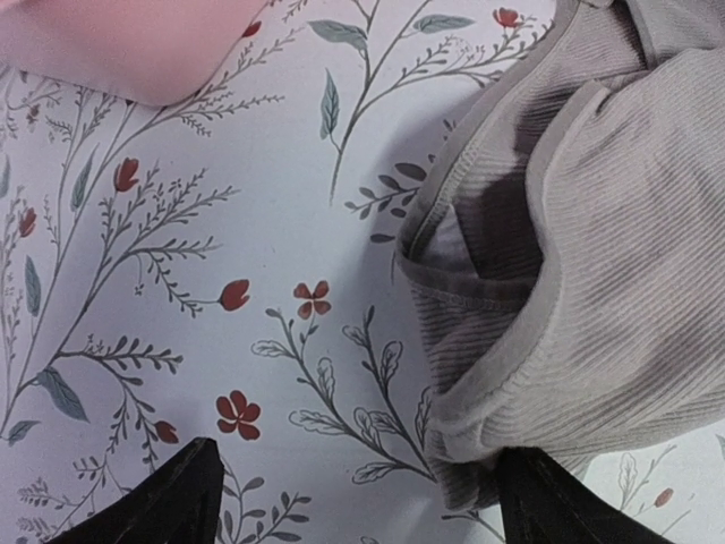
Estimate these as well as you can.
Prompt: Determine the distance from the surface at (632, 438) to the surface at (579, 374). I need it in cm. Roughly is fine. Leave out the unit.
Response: 4

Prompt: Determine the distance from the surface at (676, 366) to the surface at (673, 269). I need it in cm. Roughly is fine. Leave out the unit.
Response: 3

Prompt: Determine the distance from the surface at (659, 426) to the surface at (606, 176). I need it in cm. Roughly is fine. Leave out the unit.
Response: 7

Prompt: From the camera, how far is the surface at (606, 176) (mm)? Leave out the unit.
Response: 92

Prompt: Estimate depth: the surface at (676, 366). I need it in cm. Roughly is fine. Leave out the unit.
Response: 7

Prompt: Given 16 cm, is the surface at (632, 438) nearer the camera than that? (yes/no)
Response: Yes.

